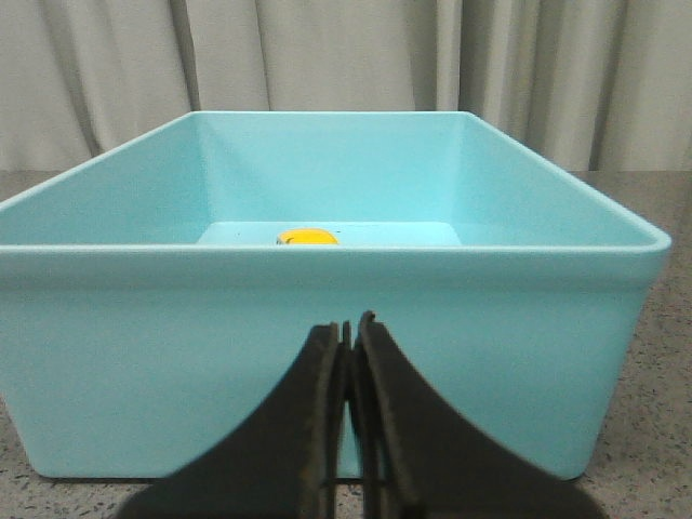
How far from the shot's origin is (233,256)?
0.163 meters

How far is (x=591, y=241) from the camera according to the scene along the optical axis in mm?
217

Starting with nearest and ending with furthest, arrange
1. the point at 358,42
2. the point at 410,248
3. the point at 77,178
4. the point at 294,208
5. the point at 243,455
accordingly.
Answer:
the point at 243,455 → the point at 410,248 → the point at 77,178 → the point at 294,208 → the point at 358,42

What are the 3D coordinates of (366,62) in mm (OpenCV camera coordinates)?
(23, -209, 640)

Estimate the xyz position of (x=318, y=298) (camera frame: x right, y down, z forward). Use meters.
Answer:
(-0.009, 0.020, 0.170)

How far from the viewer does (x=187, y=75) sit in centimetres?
64.9

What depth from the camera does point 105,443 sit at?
0.198 meters

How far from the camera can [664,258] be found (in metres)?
0.166

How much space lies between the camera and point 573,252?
0.163 m

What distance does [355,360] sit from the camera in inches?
4.61

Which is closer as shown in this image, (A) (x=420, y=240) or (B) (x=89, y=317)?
(B) (x=89, y=317)

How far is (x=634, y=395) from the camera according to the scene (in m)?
0.258

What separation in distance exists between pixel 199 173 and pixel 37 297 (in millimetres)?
294

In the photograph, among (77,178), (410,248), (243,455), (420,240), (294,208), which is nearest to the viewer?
(243,455)

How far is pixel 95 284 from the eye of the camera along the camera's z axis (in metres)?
0.168

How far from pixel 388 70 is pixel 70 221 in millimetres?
473

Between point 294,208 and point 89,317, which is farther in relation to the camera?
point 294,208

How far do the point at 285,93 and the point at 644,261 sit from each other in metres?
0.555

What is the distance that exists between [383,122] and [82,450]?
33.7cm

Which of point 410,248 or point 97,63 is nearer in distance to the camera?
point 410,248

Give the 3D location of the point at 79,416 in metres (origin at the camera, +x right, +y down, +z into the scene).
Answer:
(-0.096, 0.065, 0.192)

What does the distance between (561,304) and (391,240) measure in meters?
0.275

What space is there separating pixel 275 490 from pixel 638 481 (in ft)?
0.670
